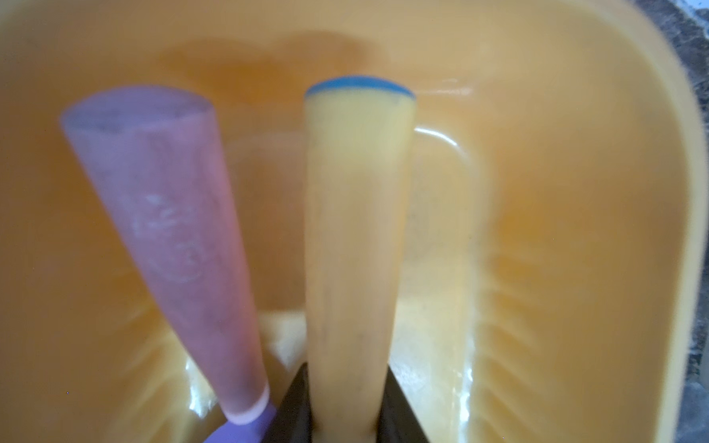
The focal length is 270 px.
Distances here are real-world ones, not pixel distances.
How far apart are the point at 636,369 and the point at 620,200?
0.142 feet

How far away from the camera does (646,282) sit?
0.071 m

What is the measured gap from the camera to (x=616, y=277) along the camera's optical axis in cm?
7.7

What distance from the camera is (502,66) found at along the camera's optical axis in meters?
0.074

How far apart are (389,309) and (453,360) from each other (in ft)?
0.290

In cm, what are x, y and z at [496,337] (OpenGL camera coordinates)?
(6.3, -4.9, -12.2)

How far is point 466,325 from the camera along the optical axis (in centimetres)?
12.9

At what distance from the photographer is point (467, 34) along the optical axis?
68 mm

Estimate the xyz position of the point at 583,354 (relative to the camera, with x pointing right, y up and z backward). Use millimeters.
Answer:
(74, -40, -89)

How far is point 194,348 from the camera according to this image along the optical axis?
0.292 ft

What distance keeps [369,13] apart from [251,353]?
0.110 metres

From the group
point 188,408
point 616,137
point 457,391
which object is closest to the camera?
point 616,137

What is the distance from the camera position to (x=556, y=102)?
0.074 meters

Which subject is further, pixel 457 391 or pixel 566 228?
pixel 457 391

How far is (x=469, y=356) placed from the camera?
0.131 metres

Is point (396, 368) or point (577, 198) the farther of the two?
point (396, 368)

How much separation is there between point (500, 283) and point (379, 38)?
0.337ft
